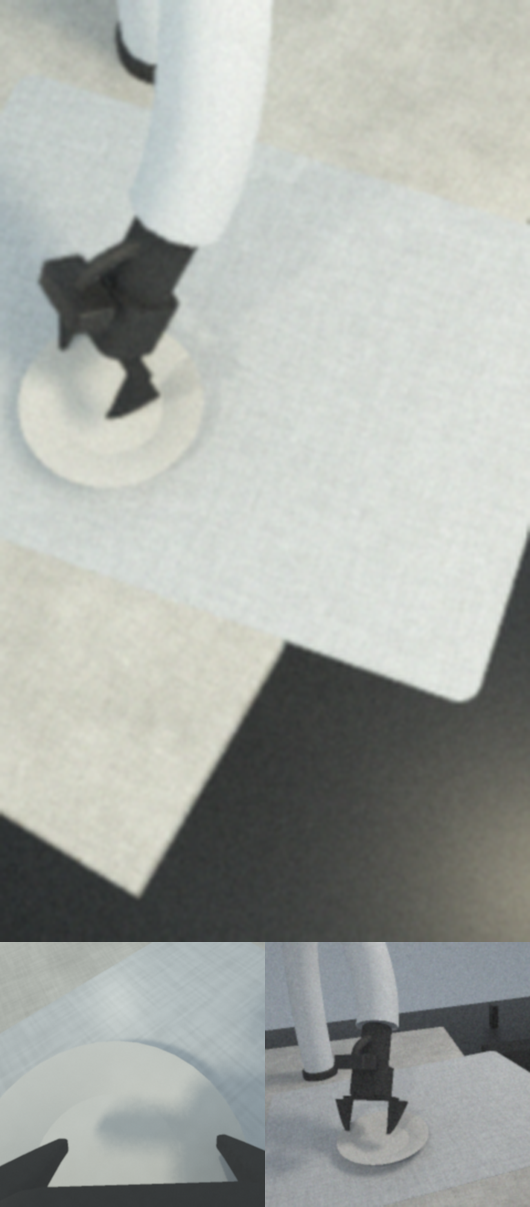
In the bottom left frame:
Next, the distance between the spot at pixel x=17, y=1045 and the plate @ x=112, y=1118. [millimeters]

approximately 100 millimeters

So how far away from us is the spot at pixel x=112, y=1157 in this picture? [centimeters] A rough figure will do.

approximately 12 centimeters

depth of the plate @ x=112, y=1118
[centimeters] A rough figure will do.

approximately 13 centimeters

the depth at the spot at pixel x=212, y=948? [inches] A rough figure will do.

approximately 7 inches

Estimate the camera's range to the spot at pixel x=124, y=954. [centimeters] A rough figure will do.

approximately 19 centimeters

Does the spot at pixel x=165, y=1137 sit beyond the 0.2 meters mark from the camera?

no

